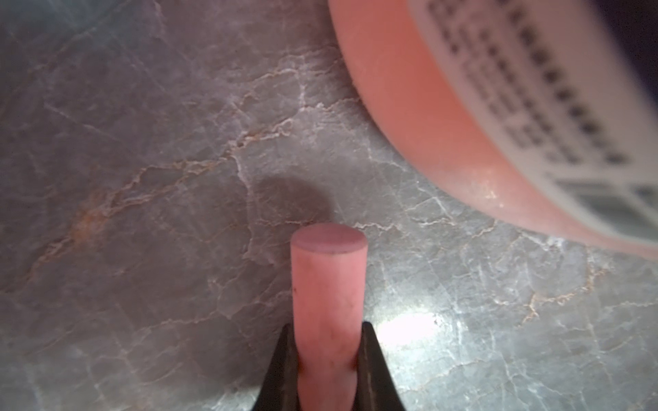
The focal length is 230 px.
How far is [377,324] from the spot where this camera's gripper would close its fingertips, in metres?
0.023

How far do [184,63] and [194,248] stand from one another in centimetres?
6.9

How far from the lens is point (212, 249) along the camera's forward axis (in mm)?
95

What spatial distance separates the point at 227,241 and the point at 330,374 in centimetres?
6.0

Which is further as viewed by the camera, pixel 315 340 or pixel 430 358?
pixel 430 358

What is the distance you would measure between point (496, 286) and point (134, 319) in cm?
15.6

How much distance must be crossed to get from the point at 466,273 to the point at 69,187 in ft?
0.549

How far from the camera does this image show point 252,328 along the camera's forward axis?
9.7cm

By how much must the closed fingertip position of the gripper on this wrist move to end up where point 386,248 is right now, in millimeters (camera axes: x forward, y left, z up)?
(5, -26, 32)

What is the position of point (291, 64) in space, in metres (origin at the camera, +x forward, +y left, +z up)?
(0.094, 0.014, 0.053)

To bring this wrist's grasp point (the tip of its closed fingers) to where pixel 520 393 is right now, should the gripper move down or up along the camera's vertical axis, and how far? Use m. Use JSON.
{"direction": "down", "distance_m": 0.033}

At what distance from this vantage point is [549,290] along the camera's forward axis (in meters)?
0.108

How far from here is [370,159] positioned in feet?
0.323

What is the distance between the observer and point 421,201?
10.1 centimetres

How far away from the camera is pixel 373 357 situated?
73mm

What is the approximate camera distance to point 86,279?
91 mm

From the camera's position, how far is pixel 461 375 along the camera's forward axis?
0.106m

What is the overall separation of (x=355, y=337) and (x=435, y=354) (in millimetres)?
56

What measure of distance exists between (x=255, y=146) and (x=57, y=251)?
0.086 m

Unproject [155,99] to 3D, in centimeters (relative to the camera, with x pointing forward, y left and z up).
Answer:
(9.1, 6.7, 3.9)

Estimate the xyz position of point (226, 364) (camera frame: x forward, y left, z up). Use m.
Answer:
(0.097, 0.042, -0.063)

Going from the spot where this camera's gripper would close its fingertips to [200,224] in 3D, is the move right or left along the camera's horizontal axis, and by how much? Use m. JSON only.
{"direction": "left", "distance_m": 0.051}

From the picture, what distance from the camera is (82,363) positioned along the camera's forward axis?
3.63 inches

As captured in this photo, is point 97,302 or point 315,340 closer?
point 315,340

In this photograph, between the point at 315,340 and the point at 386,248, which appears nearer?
the point at 315,340
